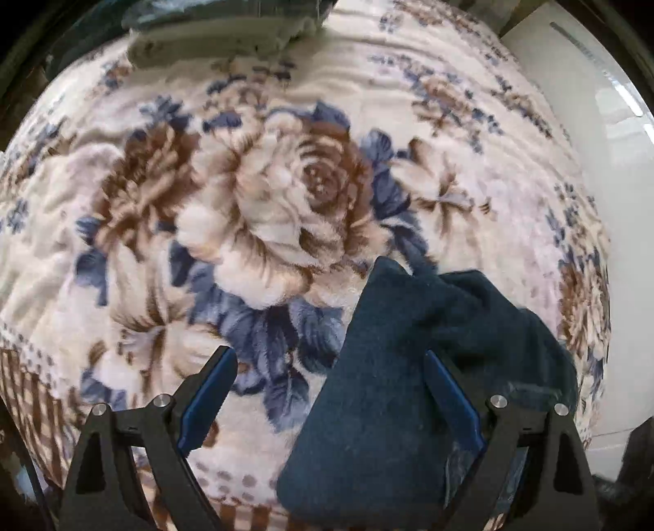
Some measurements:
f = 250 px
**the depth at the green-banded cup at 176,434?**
I can't tell, because I don't see any green-banded cup.

**The fluffy flowered blanket at 286,195 is how far from the camera?**
Maybe 20.0 cm.

**Next, the distance between the point at 225,442 and the point at 471,400.**
roughly 16.6 cm

